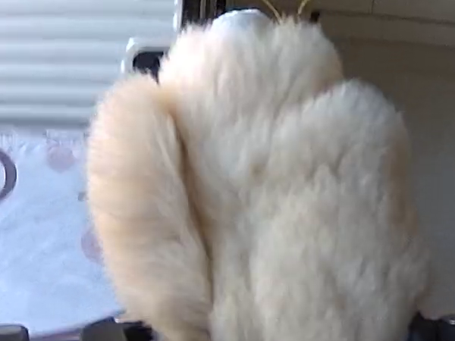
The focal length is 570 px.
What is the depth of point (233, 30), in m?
0.117
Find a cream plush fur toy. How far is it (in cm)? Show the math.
Position in the image: (271, 222)
Opposite edges: (103, 258), (416, 210)
Span in pixels = sqrt((416 - 103)^2 + (258 - 210)^2) = 317 px
Real span ≈ 6.2 cm
Distance from the camera = focal length * real span / span in pixels = 570 * 6.2 / 317 = 11.1 cm
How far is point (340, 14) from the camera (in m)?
1.405
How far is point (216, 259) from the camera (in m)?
0.103
